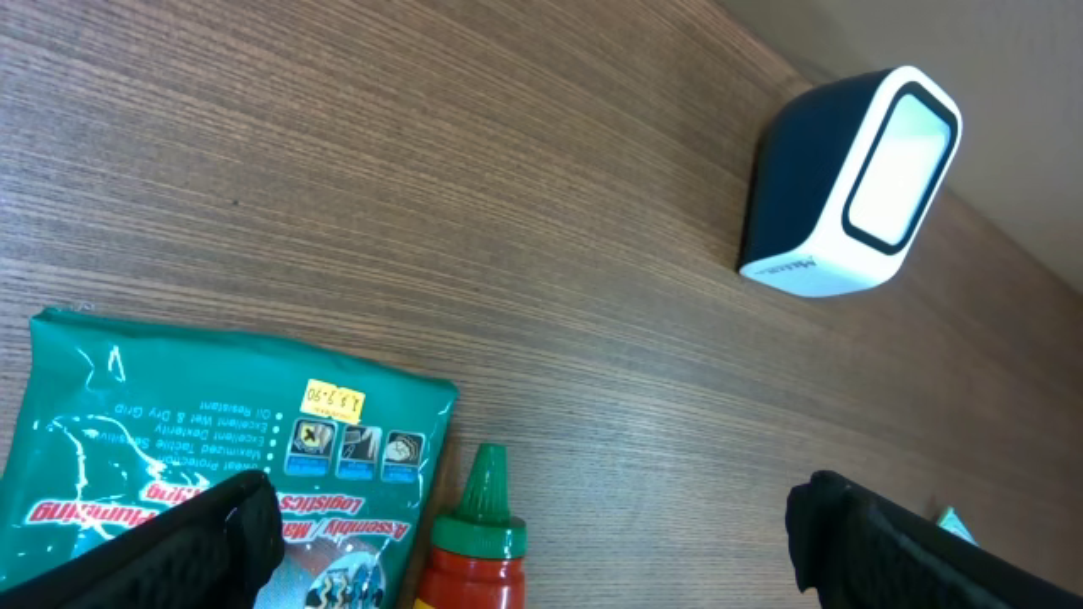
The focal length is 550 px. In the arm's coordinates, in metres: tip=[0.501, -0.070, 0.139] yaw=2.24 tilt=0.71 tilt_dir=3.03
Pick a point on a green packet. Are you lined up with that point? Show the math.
Green packet: pixel (166, 406)
Where the gripper would land if lowered vertically: (361, 400)
Gap right in the picture ~ -0.062 m
Gap up in the picture ~ 0.002 m
Picture right, in the arm's axes = (cos(yaw), sin(yaw)) = (cos(2.24), sin(2.24)) = (-0.620, 0.784)
Picture up, in the arm's axes = (-sin(yaw), cos(yaw)) = (-0.784, -0.620)
Move = gap right * picture right + gap up * picture up = -0.062 * (-0.620, 0.784) + 0.002 * (-0.784, -0.620) = (0.037, -0.050) m
Target = tip + move = (0.501, -0.070) + (0.037, -0.050) = (0.538, -0.120) m
Length of the move = sqrt(0.037**2 + (-0.050)**2) = 0.062 m
Lined up (within 0.02 m)? 0.062 >= 0.02, so no
